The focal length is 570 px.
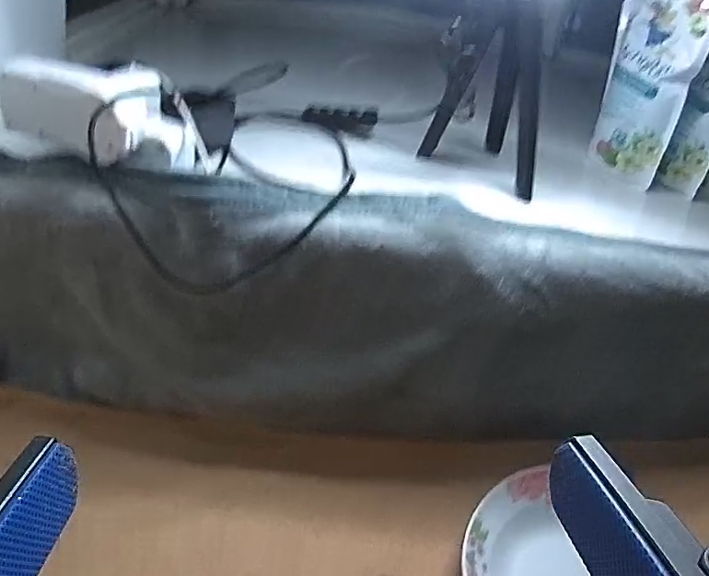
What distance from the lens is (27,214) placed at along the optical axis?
1.094 ft

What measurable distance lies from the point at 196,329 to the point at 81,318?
0.094 m

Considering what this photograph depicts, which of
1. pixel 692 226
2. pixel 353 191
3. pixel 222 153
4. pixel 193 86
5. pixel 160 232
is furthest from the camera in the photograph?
pixel 193 86

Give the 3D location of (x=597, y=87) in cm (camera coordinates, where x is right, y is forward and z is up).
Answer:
(40.5, 83.2, 32.5)

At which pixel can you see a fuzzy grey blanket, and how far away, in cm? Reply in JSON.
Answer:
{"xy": [381, 301], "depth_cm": 36.0}

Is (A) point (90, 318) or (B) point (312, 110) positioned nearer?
(A) point (90, 318)

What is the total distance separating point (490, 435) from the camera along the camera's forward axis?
0.437m

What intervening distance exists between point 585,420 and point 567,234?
0.550 ft

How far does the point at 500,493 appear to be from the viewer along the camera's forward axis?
39.3 cm

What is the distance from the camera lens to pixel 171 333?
36.3 centimetres

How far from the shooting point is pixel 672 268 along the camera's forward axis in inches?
14.62

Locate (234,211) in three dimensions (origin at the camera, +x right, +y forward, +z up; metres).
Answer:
(-0.072, 0.333, 0.046)

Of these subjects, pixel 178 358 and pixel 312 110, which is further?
pixel 312 110

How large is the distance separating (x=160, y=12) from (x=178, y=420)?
786mm

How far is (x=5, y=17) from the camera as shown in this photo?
0.410 meters

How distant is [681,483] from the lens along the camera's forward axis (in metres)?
0.433

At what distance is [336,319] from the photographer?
365mm

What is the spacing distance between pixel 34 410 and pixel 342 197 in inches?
11.71
